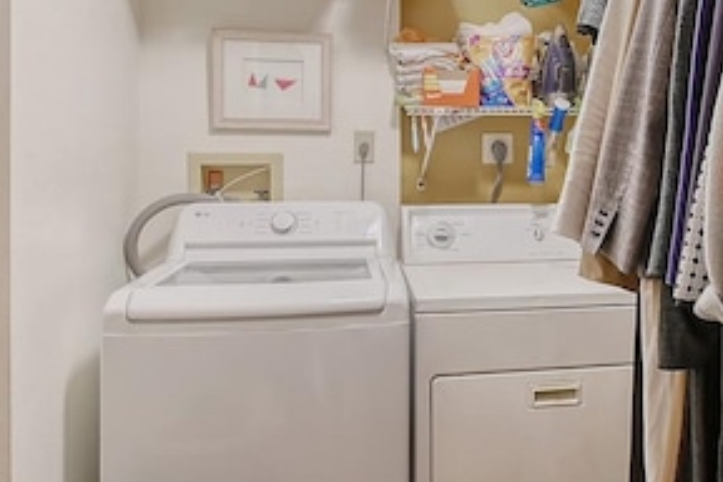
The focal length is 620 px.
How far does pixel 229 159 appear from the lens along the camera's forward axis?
2226mm

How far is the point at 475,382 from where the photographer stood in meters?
1.62

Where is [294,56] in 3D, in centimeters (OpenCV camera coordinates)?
(-22, -65, 215)

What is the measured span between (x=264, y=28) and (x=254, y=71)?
15cm

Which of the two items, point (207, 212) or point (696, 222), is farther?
point (207, 212)

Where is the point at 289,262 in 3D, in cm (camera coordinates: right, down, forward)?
(-19, 4, 198)

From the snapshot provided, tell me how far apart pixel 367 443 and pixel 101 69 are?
120 cm

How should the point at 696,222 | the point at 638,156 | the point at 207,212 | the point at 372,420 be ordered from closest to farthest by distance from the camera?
the point at 696,222 → the point at 638,156 → the point at 372,420 → the point at 207,212

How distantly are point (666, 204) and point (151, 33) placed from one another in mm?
1880

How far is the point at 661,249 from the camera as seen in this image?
2.57 feet

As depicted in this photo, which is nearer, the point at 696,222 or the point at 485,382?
the point at 696,222

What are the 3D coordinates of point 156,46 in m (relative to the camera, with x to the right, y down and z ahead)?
(-0.66, -0.67, 2.16)

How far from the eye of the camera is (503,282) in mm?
1776

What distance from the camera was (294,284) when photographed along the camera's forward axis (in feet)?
5.46

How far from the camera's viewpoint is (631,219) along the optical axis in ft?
2.74

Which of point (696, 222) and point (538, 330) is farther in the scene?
point (538, 330)

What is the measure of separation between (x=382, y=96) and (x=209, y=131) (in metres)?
0.60

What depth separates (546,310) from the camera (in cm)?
160

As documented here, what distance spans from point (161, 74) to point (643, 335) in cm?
180

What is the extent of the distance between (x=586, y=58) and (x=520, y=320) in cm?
99

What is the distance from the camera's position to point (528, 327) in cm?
160

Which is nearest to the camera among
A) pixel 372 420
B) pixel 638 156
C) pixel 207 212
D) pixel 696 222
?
pixel 696 222

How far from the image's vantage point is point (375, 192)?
2.26m
